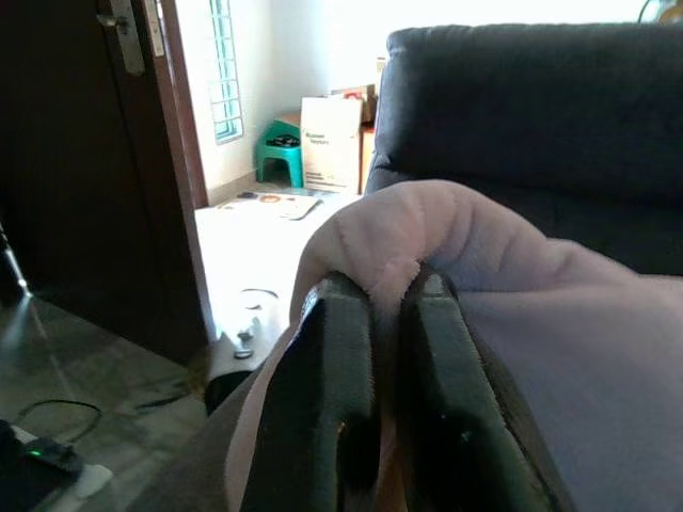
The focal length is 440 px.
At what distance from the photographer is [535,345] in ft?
0.31

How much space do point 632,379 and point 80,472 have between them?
0.75m

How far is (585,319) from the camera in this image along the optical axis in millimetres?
95

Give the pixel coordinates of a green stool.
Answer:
(280, 149)

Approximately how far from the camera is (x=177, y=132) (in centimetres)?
90.9

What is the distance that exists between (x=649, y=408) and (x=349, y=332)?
0.06m

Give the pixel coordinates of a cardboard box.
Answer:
[331,145]

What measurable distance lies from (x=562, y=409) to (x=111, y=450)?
1.14m

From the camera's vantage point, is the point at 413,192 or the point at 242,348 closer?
the point at 413,192

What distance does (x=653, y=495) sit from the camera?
2.96 inches

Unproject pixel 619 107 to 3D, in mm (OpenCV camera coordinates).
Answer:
(315, -166, 491)

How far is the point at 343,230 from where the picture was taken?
92mm

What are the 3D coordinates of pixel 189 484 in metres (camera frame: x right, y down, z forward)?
(-0.130, 0.196, 0.360)

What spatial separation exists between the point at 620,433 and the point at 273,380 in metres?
0.07

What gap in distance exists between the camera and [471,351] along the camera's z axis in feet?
0.21

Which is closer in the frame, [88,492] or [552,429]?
[552,429]

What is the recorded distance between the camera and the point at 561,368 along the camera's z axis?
0.295 feet

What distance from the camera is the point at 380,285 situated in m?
0.08
